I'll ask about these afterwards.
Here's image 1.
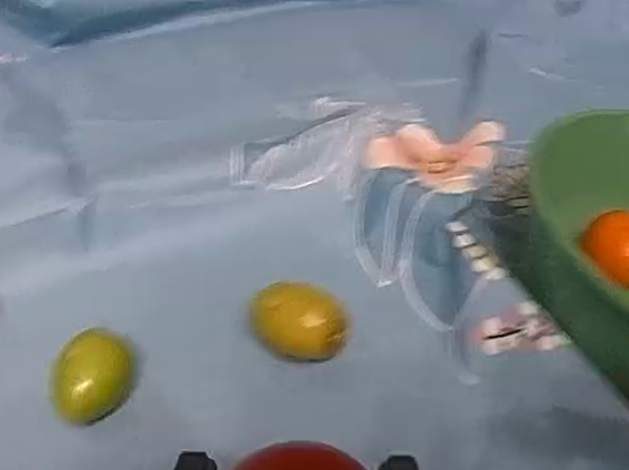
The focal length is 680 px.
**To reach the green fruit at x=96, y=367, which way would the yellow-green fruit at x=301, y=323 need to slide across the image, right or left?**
left

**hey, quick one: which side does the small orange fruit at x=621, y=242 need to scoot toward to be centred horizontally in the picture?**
left

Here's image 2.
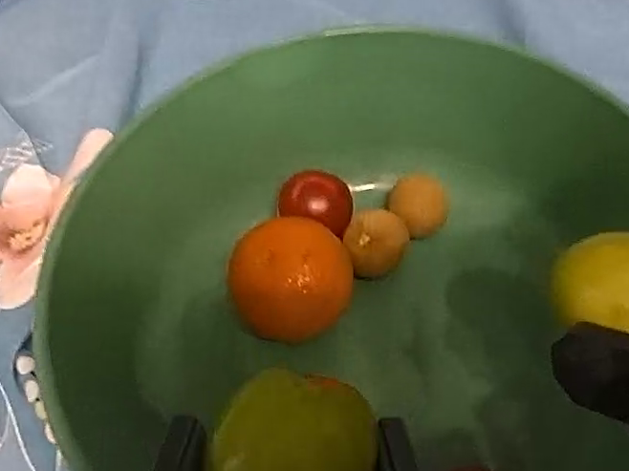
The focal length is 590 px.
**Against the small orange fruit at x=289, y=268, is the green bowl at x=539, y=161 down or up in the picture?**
up

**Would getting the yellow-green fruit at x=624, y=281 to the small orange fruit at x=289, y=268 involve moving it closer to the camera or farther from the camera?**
farther

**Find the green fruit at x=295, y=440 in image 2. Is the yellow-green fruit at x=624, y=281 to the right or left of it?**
right

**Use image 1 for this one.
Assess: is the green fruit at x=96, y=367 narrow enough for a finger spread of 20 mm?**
No.

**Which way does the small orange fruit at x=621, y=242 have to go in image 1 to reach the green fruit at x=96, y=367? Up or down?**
down

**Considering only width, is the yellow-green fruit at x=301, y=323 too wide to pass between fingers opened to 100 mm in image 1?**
No.

